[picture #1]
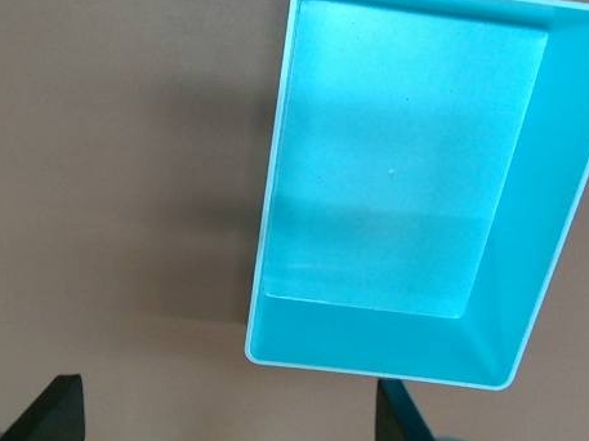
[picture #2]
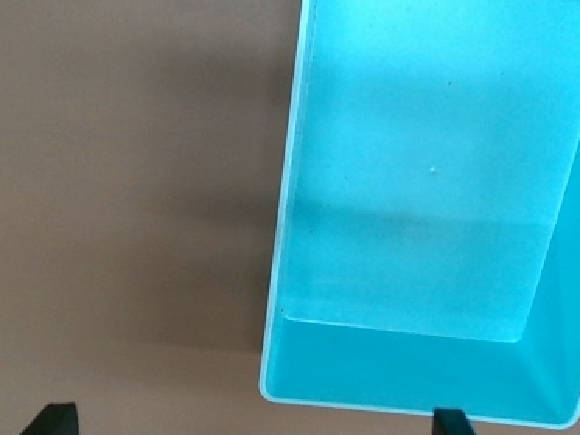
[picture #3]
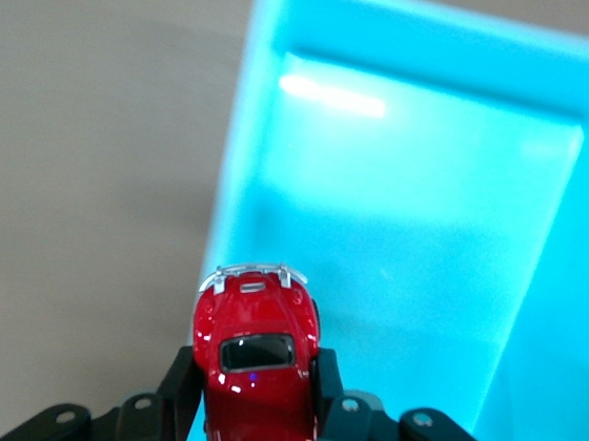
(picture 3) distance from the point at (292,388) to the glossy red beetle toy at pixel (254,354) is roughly 16 mm
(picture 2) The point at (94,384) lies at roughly 565 mm from the camera.
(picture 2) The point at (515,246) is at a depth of 504 mm.
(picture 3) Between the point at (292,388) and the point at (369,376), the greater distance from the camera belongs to the point at (369,376).
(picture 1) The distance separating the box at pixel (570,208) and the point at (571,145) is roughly 49 mm.
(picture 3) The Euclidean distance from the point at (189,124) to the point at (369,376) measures 247 mm.
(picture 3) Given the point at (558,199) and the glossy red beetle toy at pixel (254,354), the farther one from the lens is the point at (558,199).
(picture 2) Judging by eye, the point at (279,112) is 466 mm from the camera.
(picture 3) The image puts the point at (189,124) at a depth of 301 mm.
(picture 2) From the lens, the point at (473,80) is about 453 mm away.
